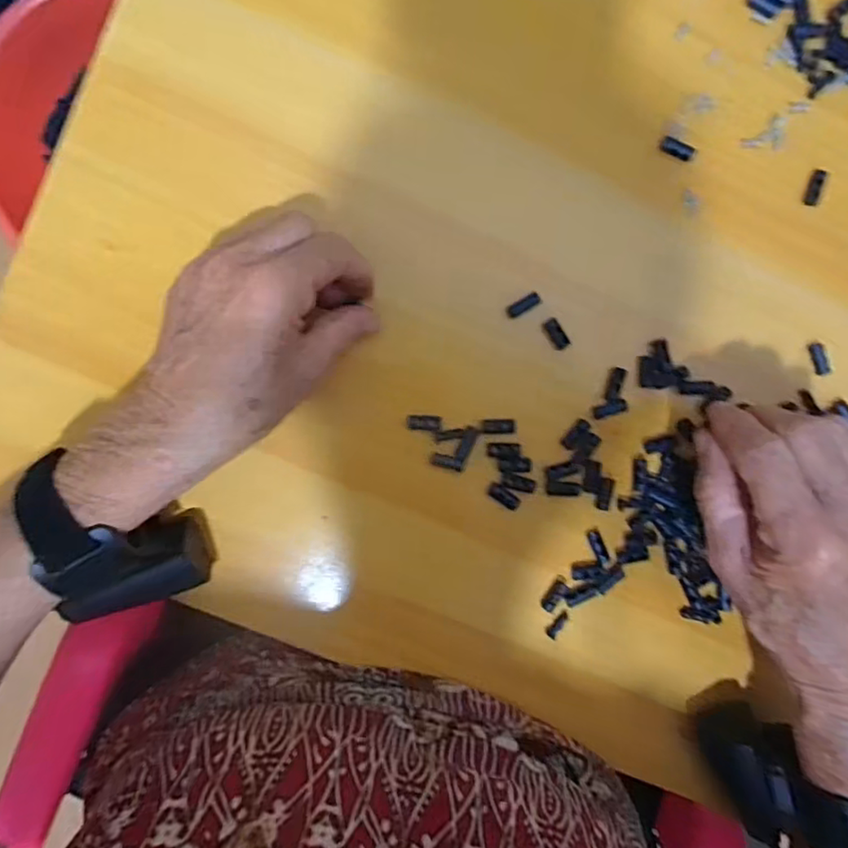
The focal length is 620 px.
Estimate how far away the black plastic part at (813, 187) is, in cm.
34.3
